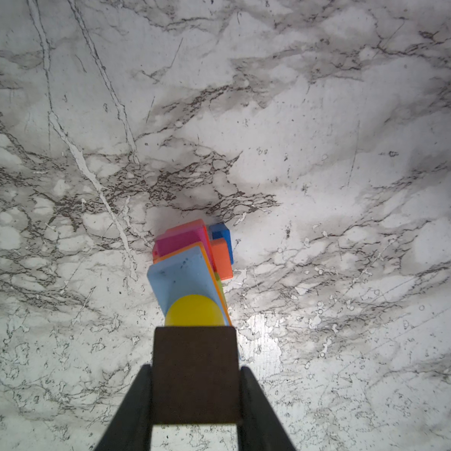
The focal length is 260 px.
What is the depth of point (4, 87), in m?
0.214
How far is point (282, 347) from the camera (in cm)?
27.0
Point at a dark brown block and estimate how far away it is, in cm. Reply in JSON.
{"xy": [194, 353], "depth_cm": 8.7}
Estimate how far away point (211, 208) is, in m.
0.240
